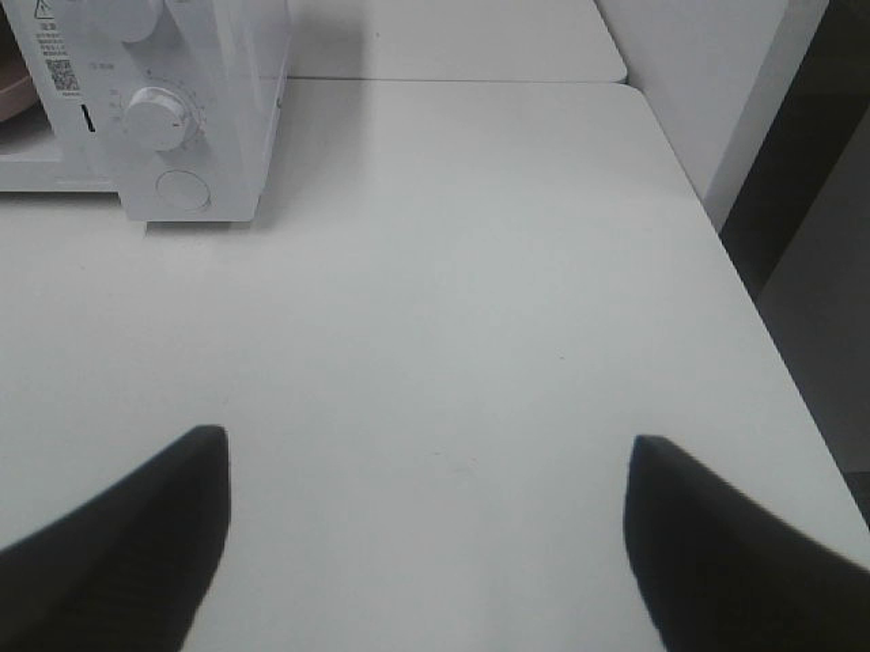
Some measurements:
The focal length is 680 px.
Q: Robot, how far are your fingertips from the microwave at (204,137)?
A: 38.7 cm
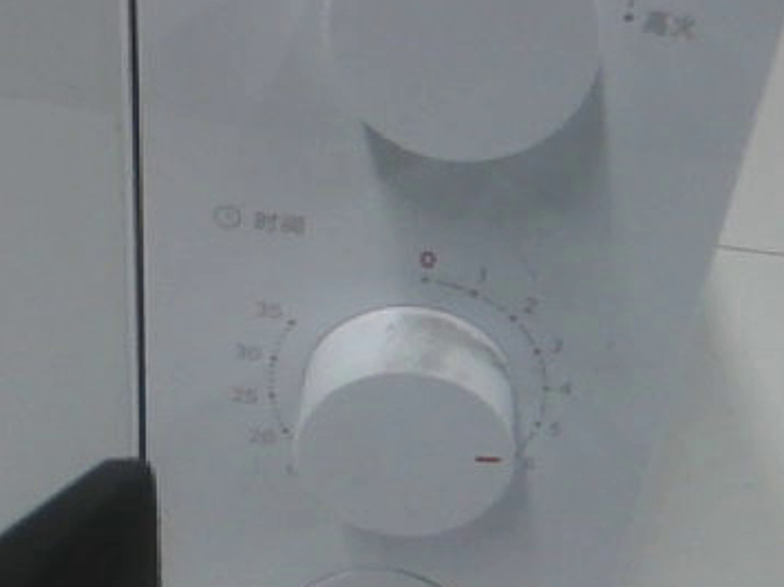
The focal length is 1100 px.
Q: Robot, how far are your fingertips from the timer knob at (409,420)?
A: 5.6 cm
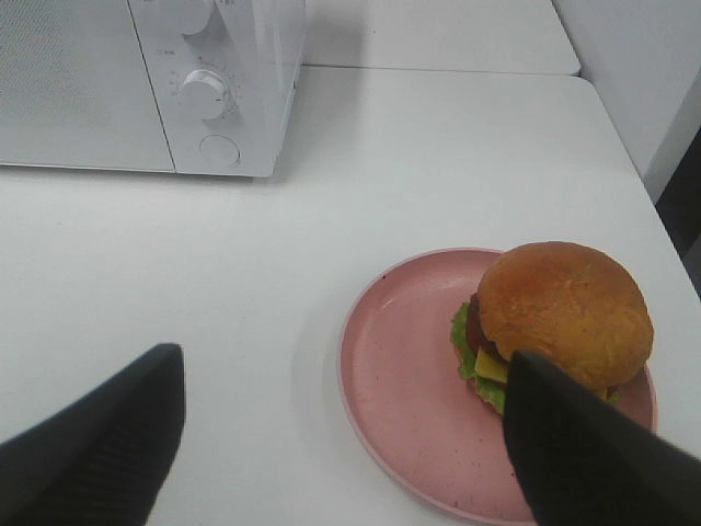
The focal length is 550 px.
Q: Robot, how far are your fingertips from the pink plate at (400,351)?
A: 27.9 cm
